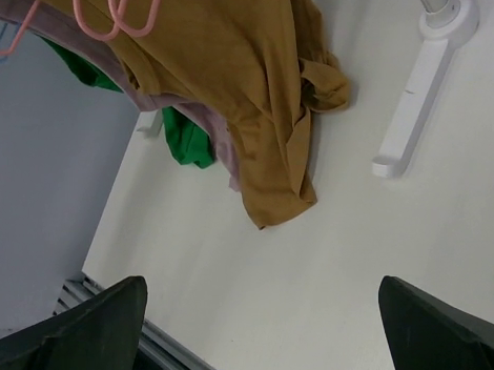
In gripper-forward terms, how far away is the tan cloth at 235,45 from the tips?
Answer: Approx. 43 cm.
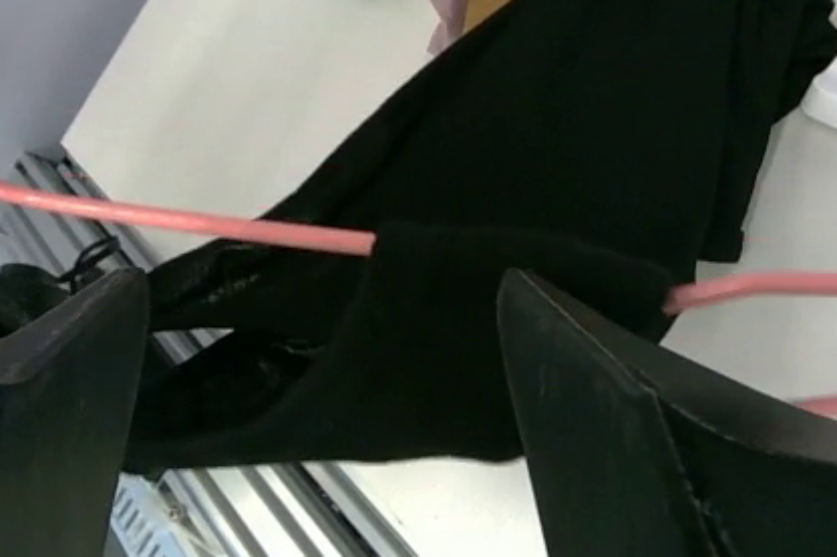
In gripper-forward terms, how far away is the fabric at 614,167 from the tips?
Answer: Approx. 16 cm.
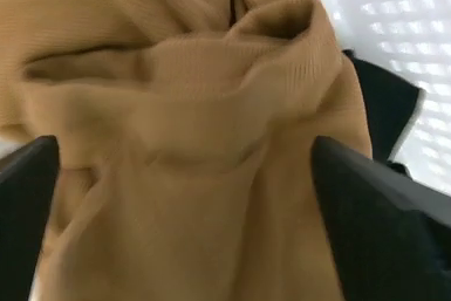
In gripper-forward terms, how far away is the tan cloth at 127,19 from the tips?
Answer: Approx. 4 cm.
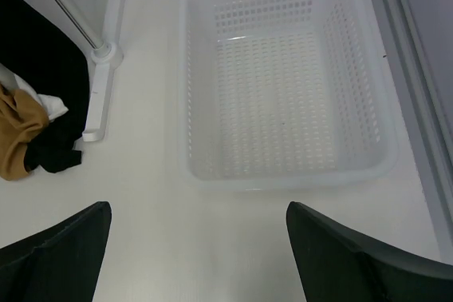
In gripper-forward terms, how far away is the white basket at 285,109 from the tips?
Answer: Approx. 32 cm.
